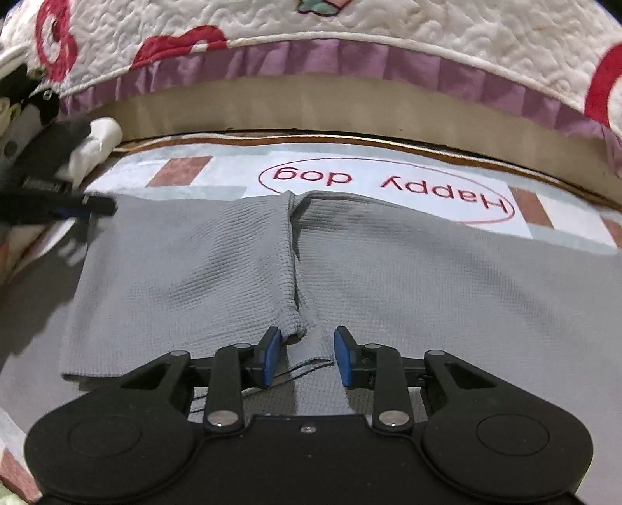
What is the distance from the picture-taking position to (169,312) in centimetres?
15.5

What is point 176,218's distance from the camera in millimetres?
209

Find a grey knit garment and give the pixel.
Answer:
[388,280]

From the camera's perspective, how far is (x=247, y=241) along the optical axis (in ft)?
0.60

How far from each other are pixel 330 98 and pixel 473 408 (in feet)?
1.18

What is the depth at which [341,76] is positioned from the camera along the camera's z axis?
0.939 feet

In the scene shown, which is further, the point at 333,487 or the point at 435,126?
the point at 435,126

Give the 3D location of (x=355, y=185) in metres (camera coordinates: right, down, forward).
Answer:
(0.048, -0.084, 0.276)

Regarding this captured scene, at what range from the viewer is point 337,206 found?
0.20 metres

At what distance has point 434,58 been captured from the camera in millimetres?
234

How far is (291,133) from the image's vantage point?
356 mm

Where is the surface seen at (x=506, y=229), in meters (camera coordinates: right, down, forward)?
(0.197, -0.039, 0.232)

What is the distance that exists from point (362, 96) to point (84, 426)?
37.7 centimetres

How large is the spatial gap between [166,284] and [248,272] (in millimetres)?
54

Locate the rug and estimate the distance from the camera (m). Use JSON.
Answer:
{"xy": [388, 182], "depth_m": 0.278}

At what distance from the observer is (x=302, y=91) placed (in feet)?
1.03

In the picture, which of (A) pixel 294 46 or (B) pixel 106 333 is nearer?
(B) pixel 106 333

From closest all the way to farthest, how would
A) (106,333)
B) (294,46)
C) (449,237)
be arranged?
(106,333)
(449,237)
(294,46)

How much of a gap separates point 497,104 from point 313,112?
239 mm
